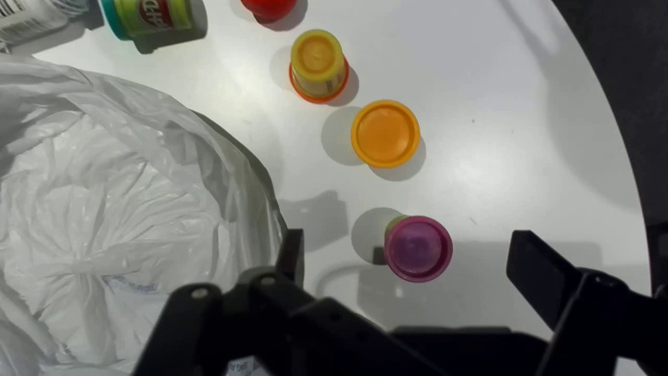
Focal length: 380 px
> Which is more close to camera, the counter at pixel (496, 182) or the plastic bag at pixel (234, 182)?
The closer one is the plastic bag.
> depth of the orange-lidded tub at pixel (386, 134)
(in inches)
It's roughly 11 inches from the lens.
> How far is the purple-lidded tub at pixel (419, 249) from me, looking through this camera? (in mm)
282 millimetres from the camera.
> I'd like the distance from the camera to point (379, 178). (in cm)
Maybe 34 centimetres.
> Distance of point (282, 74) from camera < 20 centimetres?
No
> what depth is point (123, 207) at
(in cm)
I'd estimate 33 centimetres.
